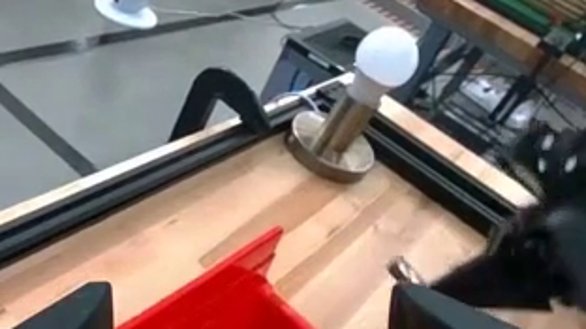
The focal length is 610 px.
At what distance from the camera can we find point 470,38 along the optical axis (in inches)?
66.98

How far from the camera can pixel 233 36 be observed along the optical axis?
315.8 centimetres

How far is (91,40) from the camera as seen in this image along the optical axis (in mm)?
2514

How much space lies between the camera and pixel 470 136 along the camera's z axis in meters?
2.785

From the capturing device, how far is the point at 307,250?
535 millimetres

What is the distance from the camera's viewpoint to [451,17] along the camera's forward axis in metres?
1.708

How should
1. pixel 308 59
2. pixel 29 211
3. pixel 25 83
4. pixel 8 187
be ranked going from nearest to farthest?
pixel 29 211, pixel 8 187, pixel 308 59, pixel 25 83

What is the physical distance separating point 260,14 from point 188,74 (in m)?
1.067

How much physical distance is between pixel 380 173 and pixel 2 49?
1.926 metres

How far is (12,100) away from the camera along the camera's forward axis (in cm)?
195.0

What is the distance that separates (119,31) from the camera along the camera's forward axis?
2.684 meters

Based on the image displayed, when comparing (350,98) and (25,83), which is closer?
(350,98)

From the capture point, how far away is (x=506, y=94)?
3246mm

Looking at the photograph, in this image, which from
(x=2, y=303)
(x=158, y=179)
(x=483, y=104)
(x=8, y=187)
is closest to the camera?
(x=2, y=303)

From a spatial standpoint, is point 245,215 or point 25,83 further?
point 25,83

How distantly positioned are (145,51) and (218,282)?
243.7cm

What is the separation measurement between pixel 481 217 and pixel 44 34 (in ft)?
7.066

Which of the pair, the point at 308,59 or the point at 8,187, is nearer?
the point at 8,187

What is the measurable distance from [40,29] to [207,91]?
2.054 metres

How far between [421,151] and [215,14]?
107.02 inches

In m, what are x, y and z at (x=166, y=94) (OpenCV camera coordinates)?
(-0.515, -0.280, 2.431)

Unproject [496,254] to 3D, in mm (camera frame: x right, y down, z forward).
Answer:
(130, 59, 414)

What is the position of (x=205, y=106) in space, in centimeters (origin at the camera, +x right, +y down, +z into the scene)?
(-9.5, -6.2, 65.2)
